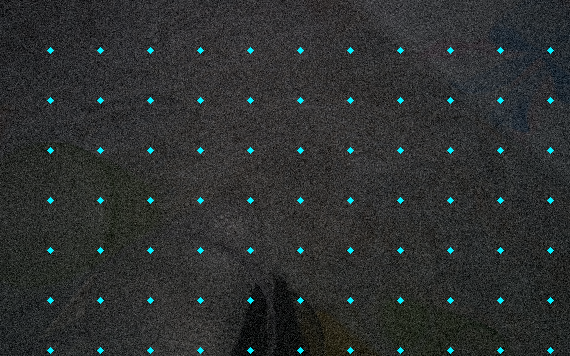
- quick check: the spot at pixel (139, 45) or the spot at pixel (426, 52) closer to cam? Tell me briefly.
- the spot at pixel (139, 45)
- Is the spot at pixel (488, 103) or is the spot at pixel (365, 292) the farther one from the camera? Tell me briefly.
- Looks like the spot at pixel (488, 103).
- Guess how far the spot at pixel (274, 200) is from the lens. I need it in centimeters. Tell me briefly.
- It's about 23.4 centimetres away.
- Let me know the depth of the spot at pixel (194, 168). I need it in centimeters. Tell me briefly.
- Approximately 22.8 centimetres.
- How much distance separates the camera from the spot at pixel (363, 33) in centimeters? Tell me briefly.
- It's roughly 28.2 centimetres from the lens.
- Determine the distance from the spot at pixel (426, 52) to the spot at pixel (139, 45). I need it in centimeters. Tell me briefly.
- About 39.6 centimetres, straight-line.
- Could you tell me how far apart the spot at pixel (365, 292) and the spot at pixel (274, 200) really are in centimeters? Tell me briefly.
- Best guess: 14.5 centimetres.
